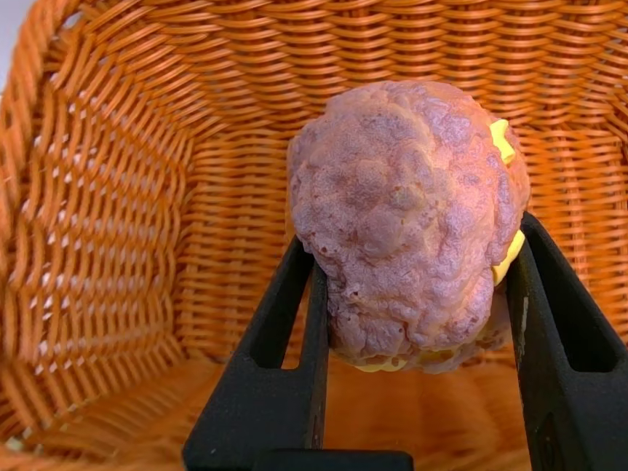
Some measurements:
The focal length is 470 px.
how far away is the point at (x=523, y=50) from the camera in this shot
Report lengths in inches. ~7.9 in.
How far from the orange basket at (x=86, y=196) is the point at (x=20, y=291) (inches)? ~1.8 in.
If I drew a straight line from the point at (x=3, y=370) to the point at (x=523, y=50), how long would it be (inches)? ~9.2 in.
What's the z-distance of the orange basket at (x=86, y=196) from the camera (inches)? ~8.0 in.
What depth does the camera see the point at (x=20, y=291) at (inches)? ~6.9 in.
